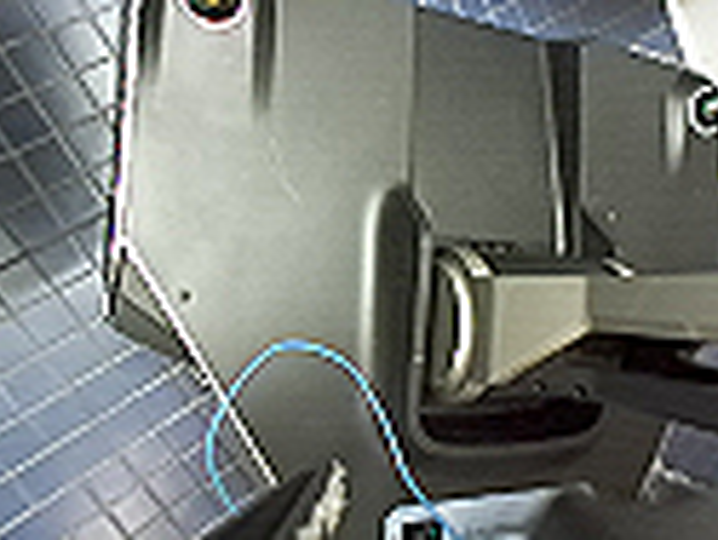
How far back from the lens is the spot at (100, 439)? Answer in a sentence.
Seen from the camera, the spot at (100, 439) lies at a depth of 25.6 inches.
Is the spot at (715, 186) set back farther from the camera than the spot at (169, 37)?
Yep
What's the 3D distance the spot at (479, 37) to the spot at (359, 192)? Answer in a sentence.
The Euclidean distance from the spot at (479, 37) to the spot at (359, 192) measures 9.9 inches.
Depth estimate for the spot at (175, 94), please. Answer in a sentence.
Looking through the camera, the spot at (175, 94) is about 15.6 inches away.
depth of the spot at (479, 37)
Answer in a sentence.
From the lens, the spot at (479, 37) is about 21.5 inches away.
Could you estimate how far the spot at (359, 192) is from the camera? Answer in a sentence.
From the lens, the spot at (359, 192) is about 17.0 inches away.
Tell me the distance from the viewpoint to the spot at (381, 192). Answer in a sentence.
Looking through the camera, the spot at (381, 192) is about 17.3 inches away.
